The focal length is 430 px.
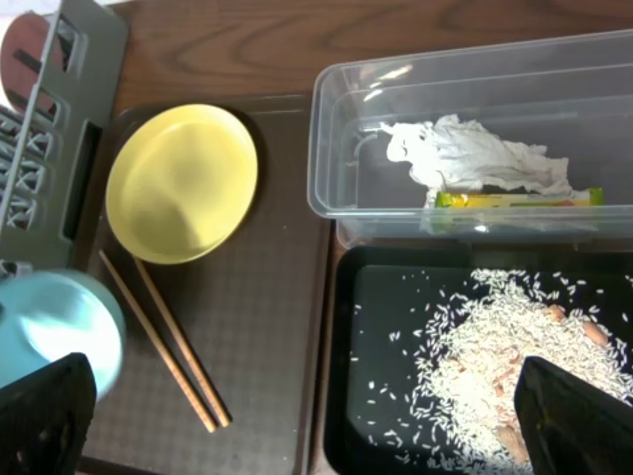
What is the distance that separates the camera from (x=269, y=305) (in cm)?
41.7

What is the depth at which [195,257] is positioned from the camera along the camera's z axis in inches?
17.16

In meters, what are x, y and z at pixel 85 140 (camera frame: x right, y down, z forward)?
(-0.279, -0.117, 0.502)

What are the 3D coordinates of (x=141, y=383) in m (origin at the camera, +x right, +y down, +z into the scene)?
(-0.178, 0.149, 0.429)

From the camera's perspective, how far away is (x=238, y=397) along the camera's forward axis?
401 millimetres

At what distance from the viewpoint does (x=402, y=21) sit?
467 millimetres

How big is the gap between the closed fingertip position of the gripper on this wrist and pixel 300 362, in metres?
0.311

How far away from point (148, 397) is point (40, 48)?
0.407m

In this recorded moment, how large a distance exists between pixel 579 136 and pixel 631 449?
1.292 feet

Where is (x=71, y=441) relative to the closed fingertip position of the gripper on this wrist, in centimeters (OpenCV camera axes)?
(-4.9, 1.0, -0.5)

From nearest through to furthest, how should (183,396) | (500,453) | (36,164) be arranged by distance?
(500,453)
(183,396)
(36,164)

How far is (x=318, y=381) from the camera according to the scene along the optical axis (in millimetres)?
387

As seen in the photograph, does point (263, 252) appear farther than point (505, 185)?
Yes

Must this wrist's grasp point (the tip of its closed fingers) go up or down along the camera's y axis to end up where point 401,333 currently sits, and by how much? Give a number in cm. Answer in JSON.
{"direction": "down", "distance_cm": 5.0}

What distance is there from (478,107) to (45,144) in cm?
45.4

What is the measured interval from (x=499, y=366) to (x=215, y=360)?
25.5cm

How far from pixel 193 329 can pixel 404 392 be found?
0.213m

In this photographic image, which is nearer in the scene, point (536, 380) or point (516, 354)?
point (536, 380)

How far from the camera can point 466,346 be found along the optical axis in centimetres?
36.5

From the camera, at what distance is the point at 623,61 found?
0.338 m

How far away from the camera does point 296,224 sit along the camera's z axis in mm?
433

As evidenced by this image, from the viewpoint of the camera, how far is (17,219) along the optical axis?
0.426m

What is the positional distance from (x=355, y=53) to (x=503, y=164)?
0.208m

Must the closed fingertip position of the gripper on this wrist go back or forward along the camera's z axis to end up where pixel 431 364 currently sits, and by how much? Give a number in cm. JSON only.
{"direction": "forward", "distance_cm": 27.4}

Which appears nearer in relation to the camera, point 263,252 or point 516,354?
point 516,354

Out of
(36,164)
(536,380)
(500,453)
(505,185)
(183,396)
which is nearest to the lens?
(536,380)

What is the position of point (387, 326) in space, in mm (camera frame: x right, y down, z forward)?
(63, 79, 386)
